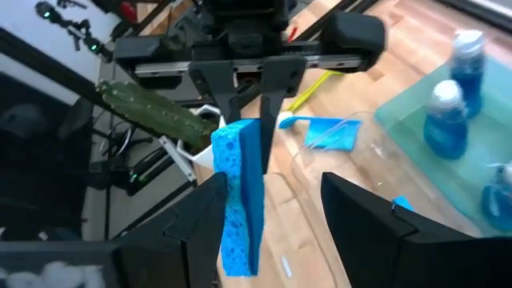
In the end effector's frame, what displacement reaches the sponge located at (241, 201)?
1.6 cm to the left, 0.5 cm down, 0.4 cm back
